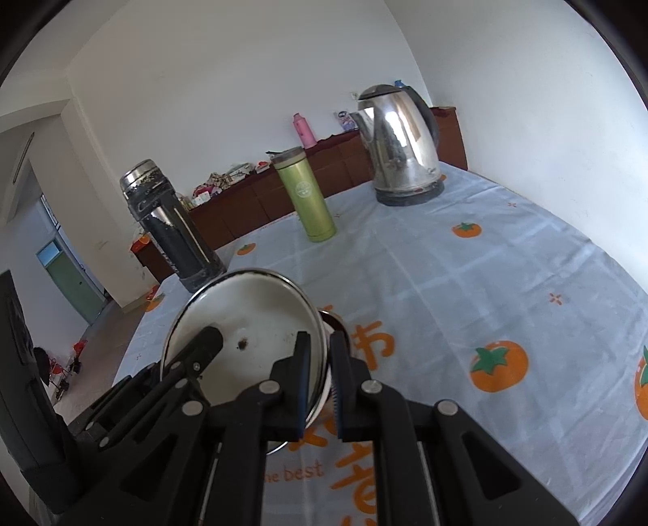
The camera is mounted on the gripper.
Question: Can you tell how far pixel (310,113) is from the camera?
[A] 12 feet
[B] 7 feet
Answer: [B] 7 feet

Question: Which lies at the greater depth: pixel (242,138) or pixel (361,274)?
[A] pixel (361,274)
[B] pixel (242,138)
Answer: [B] pixel (242,138)

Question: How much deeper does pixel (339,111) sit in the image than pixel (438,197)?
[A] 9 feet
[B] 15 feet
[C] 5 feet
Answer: [C] 5 feet

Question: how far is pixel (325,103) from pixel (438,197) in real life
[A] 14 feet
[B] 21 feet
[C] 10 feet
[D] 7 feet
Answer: [D] 7 feet

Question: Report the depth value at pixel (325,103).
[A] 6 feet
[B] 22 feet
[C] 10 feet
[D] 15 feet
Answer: [A] 6 feet

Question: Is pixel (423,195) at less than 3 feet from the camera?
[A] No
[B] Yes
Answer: [B] Yes

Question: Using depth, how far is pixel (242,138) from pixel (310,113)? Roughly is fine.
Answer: 2 feet

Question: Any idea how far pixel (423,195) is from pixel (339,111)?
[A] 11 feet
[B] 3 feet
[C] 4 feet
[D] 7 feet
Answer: [D] 7 feet

